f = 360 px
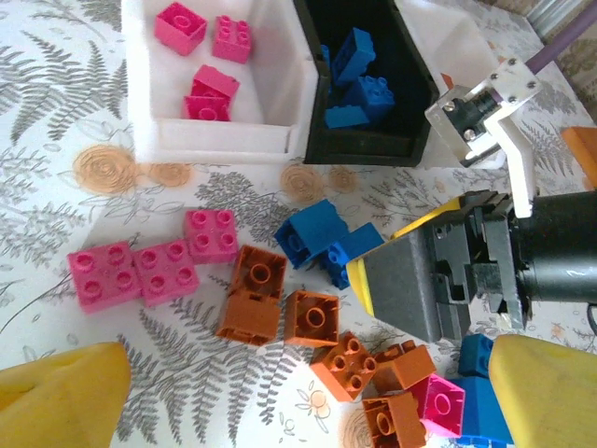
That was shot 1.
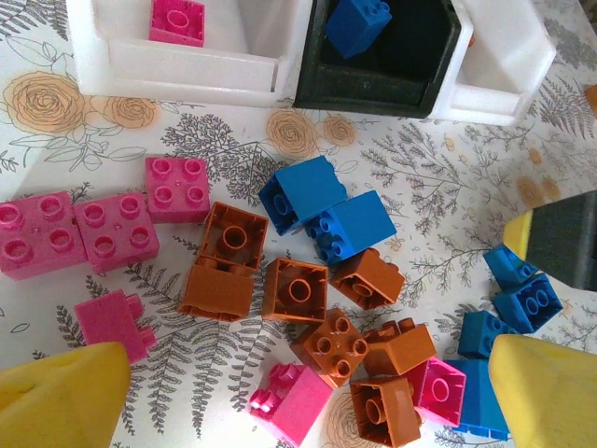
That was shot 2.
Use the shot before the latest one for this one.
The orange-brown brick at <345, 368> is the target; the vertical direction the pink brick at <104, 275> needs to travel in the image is down.
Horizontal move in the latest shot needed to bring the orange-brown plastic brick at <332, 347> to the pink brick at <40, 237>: left.
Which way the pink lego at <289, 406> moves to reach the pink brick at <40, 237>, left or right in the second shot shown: left.
